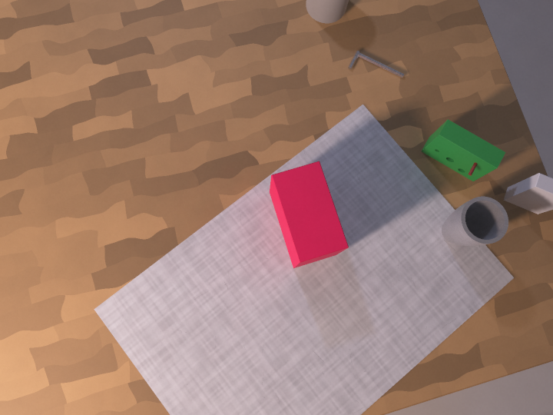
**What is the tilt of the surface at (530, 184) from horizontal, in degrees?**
90

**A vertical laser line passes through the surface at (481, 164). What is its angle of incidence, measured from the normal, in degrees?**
88

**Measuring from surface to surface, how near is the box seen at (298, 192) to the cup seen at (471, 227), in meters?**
0.13

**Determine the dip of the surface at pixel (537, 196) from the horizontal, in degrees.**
90

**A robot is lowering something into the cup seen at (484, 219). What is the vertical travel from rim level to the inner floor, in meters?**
0.08

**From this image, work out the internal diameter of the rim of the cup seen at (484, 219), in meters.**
0.04

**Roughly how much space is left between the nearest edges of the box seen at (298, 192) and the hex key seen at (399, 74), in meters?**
0.16

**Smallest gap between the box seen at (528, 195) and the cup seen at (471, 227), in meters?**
0.05

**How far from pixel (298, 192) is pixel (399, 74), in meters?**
0.25

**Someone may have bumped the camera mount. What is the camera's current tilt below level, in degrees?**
79

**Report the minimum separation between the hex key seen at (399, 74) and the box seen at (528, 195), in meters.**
0.20

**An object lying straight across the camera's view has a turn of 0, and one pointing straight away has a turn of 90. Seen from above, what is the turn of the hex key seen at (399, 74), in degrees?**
27

